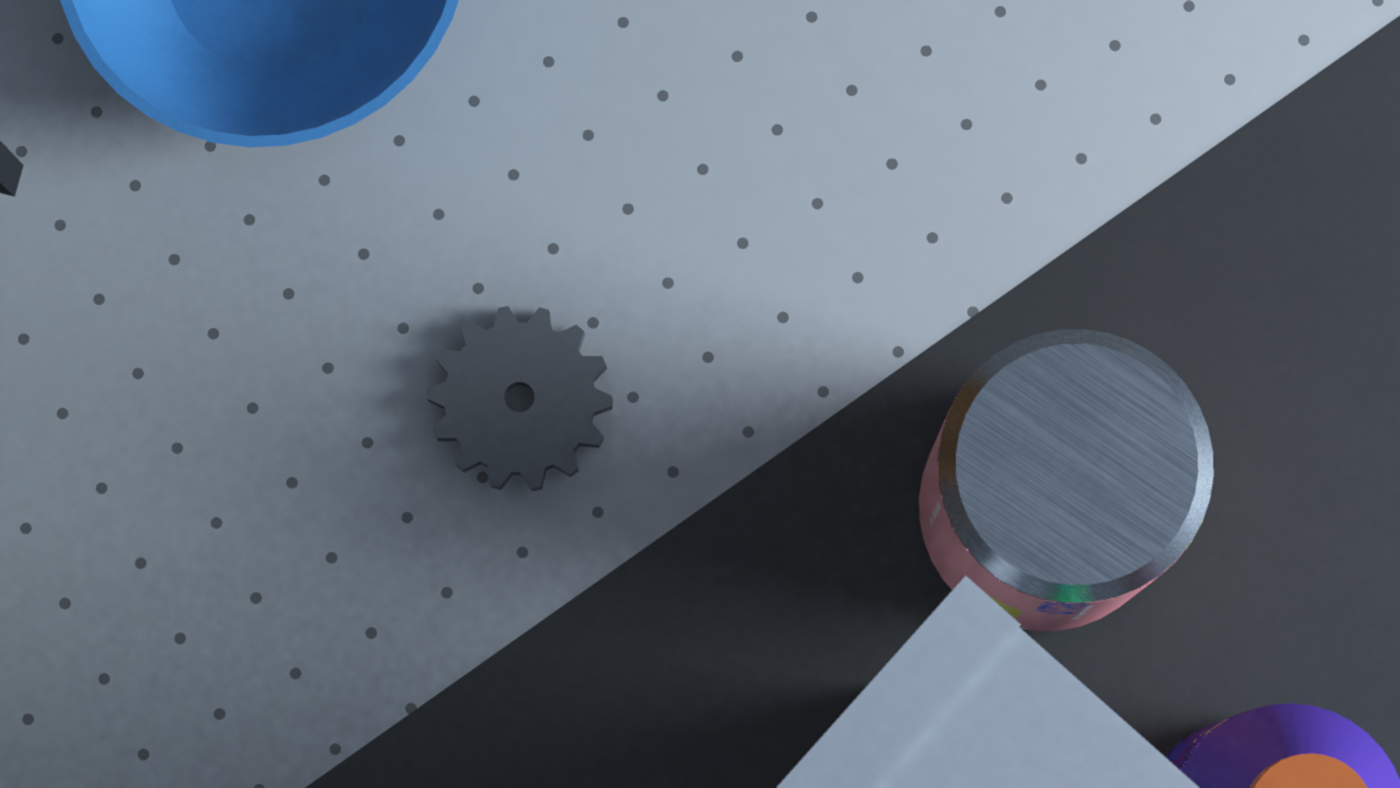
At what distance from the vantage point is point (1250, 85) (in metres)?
1.237

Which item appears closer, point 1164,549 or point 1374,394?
point 1164,549

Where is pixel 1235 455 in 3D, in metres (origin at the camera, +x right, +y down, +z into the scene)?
(0.142, 0.016, 1.226)

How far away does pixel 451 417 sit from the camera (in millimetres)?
1220

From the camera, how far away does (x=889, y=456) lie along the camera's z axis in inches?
48.27

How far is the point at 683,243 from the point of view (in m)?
1.233

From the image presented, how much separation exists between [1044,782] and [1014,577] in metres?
0.286

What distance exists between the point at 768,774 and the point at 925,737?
40.1cm

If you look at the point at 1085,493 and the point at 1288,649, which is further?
the point at 1288,649

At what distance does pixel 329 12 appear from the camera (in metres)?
1.237

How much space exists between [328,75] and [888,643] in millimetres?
212

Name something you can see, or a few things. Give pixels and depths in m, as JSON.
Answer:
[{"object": "can", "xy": [1066, 477], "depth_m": 1.103}]

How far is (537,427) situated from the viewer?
4.000 ft

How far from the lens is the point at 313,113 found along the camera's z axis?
1219 millimetres

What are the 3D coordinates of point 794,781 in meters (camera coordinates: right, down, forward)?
(0.017, 0.069, 0.817)

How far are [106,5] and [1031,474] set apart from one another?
0.291 m

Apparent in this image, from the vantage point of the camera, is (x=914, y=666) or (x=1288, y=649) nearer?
(x=914, y=666)

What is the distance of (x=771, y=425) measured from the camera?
4.027 feet
